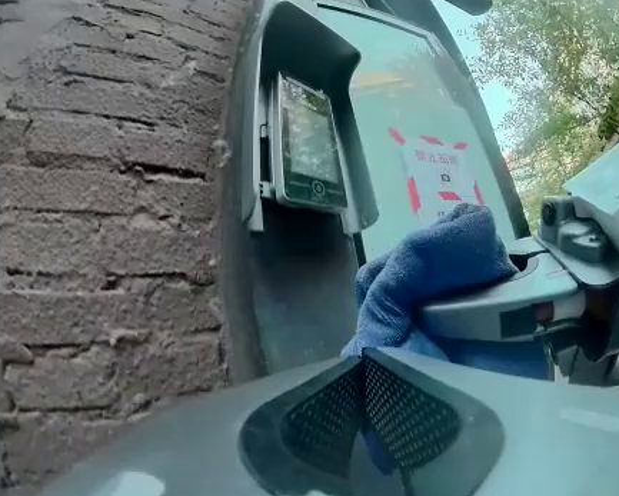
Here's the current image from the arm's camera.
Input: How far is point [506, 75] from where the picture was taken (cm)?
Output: 188.6 cm
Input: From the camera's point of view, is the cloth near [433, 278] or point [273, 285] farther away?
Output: point [273, 285]
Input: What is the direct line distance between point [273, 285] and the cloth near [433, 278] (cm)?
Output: 12.5 cm
